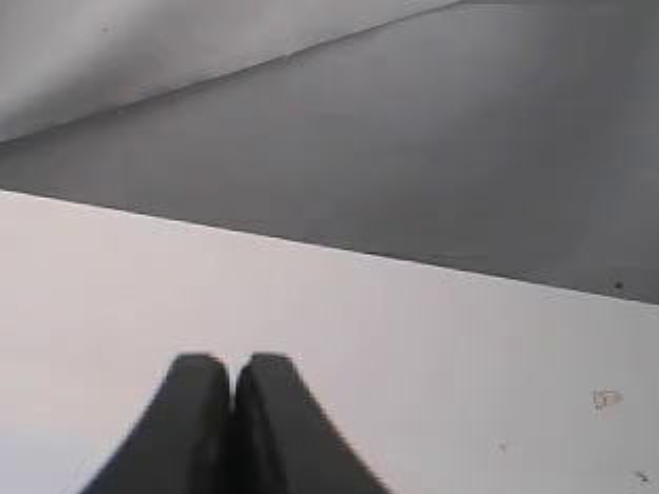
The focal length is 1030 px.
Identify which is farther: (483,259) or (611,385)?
(483,259)

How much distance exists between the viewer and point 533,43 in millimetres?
901

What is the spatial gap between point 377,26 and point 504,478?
0.516m

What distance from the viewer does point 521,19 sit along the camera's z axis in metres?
0.895

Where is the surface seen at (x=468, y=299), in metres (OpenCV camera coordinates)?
(0.086, 0.033, 0.667)

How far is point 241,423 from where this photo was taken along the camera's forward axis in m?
0.100

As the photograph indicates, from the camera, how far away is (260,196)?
102.2cm

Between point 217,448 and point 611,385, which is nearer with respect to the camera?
point 217,448

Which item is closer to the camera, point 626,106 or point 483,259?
point 626,106

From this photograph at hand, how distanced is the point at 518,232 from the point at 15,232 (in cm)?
48.0

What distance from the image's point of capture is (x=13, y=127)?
1.035m

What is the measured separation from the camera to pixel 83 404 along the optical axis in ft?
1.705

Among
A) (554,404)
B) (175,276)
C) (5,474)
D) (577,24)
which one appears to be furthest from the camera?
(577,24)

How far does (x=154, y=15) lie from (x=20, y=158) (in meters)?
0.231

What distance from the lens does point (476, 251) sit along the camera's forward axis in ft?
3.275

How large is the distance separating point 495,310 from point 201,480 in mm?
583

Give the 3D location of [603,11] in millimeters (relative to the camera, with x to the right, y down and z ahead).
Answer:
(224, -195, 880)

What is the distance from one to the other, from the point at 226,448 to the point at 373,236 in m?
0.919

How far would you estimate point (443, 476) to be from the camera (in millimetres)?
499

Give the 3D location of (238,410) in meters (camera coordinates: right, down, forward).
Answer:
(-0.009, 0.016, 0.102)

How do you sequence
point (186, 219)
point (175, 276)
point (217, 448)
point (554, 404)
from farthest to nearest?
point (186, 219)
point (175, 276)
point (554, 404)
point (217, 448)

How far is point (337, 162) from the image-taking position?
988 mm

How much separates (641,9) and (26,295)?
0.553 meters
